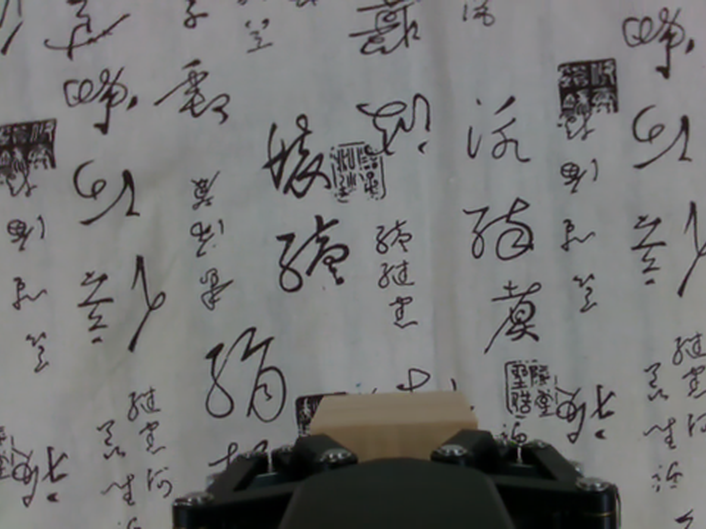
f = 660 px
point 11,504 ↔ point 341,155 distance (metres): 0.26
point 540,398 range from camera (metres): 0.35
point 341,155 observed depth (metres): 0.36
